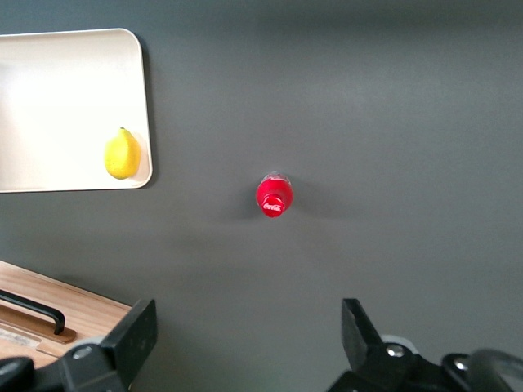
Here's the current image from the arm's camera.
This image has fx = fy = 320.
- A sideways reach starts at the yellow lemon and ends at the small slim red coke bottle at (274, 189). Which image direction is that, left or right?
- right
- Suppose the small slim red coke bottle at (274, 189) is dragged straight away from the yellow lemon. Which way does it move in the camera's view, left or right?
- right
